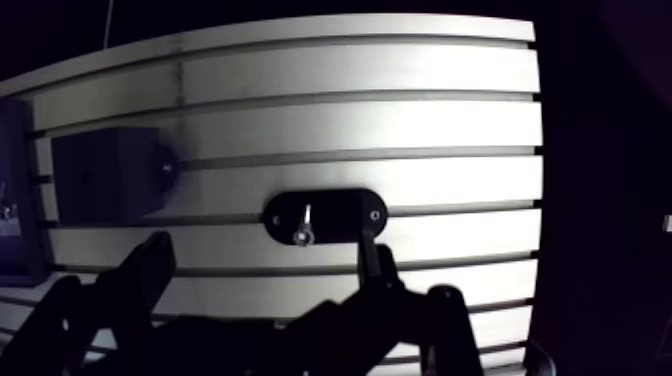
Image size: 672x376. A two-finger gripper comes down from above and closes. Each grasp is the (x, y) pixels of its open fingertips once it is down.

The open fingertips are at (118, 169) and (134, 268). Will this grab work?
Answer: No

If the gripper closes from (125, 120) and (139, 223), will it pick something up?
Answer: Yes

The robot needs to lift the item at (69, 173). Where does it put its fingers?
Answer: [[103, 122], [105, 225]]

